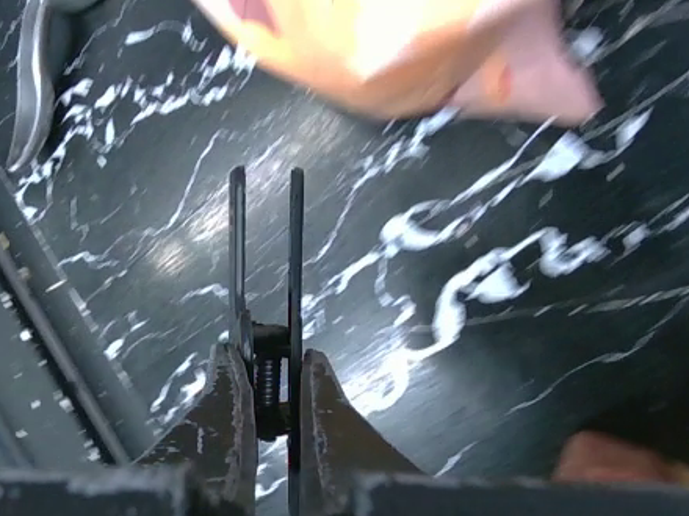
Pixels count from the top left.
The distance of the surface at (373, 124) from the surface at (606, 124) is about 102 millimeters.
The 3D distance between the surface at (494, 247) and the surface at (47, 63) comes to 265 millimeters.
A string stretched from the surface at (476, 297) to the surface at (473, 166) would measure 60 millimeters.
